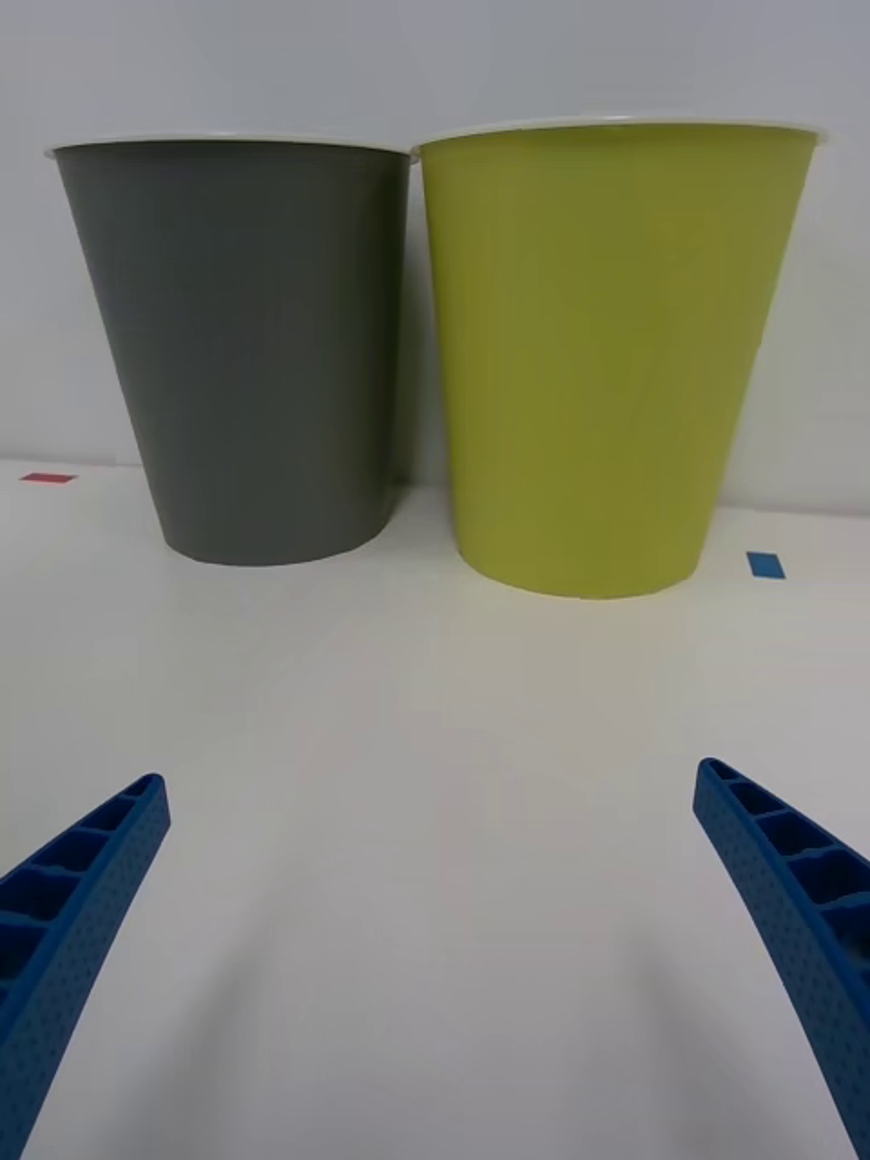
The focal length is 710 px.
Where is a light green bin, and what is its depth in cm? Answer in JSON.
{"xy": [599, 336], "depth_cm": 33.0}
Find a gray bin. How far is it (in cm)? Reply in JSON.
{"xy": [252, 332], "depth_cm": 36.9}
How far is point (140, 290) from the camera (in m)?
0.36
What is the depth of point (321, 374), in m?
0.40
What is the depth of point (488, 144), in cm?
30.5
